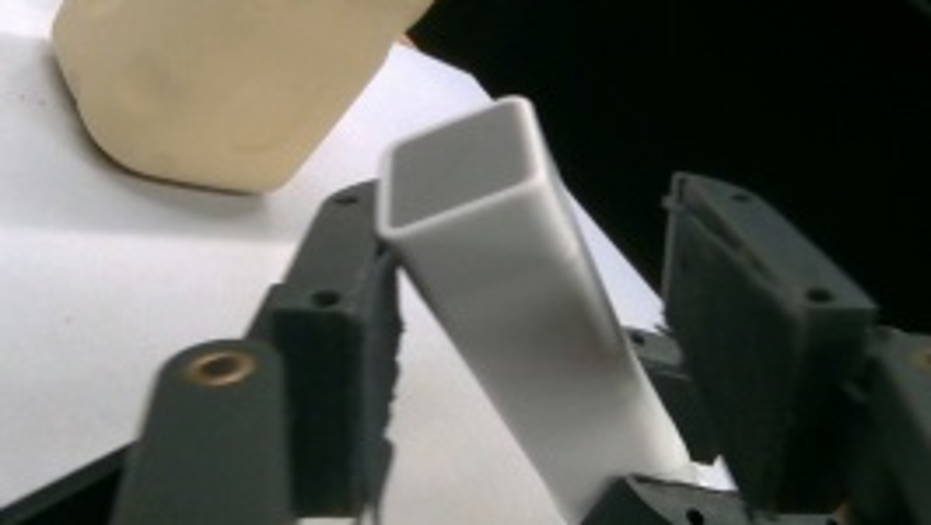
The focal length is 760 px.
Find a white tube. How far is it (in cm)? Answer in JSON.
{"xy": [477, 222], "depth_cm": 8.4}
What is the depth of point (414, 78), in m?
0.56
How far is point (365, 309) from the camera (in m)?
0.07
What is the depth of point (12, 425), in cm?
16.4
